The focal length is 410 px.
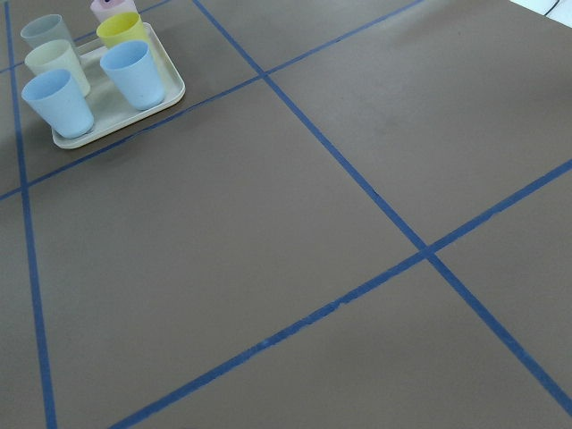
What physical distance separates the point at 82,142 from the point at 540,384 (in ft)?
2.123

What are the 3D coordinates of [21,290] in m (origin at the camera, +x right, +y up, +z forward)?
(-0.314, -0.091, 0.489)

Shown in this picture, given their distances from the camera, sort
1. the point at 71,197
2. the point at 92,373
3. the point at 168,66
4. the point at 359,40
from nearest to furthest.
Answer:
1. the point at 92,373
2. the point at 71,197
3. the point at 359,40
4. the point at 168,66

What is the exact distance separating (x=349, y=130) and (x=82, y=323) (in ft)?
1.288

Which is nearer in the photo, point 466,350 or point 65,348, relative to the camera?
point 466,350

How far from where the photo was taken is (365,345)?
1.232ft

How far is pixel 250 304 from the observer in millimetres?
422

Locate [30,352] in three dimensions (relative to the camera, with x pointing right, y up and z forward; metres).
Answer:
(-0.271, -0.148, 0.436)

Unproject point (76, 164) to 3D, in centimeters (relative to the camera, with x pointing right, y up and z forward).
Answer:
(-31.3, 7.2, 61.3)

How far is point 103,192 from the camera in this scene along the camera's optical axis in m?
0.565

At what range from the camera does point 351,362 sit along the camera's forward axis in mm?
368

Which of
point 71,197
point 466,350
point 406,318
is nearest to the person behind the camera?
point 466,350

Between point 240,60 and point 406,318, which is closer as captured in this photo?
point 406,318

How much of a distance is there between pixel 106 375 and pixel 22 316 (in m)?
0.143

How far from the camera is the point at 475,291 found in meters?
0.386

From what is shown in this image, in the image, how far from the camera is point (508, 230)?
1.369ft

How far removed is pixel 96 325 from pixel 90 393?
71 mm

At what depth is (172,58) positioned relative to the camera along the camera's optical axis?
74.9 centimetres

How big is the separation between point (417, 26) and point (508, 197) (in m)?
0.363

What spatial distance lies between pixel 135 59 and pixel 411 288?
0.530 meters

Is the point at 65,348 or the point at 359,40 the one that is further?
the point at 359,40

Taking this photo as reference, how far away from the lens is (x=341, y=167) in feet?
1.677

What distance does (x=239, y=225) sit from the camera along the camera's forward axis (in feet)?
1.595
